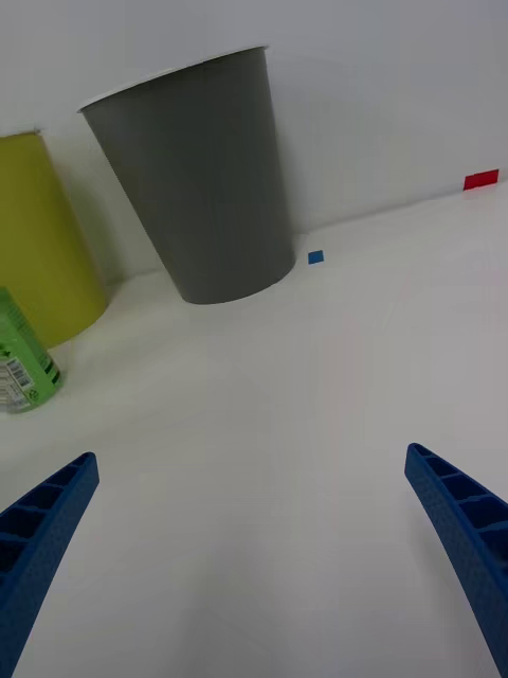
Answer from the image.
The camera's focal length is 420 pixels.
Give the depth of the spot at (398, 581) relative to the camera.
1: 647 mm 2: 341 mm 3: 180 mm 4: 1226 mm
3

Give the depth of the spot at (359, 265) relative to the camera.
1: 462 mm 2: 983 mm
1

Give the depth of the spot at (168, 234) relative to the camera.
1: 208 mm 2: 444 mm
2

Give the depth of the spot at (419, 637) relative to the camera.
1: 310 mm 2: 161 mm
2

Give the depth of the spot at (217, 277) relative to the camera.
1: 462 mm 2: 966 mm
1

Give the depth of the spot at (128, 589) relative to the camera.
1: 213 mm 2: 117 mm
1

